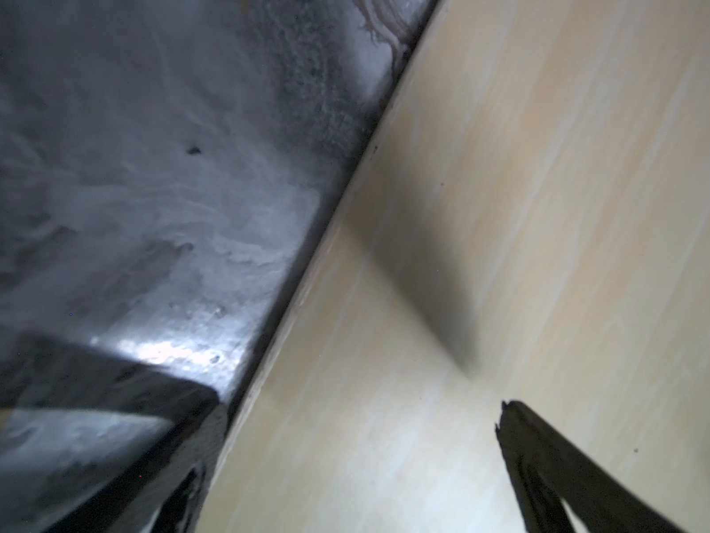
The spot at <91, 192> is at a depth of 6.2cm.
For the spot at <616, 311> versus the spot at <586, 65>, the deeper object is the spot at <616, 311>.
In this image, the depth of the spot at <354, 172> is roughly 9.2cm.
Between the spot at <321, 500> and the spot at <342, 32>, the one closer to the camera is the spot at <342, 32>.
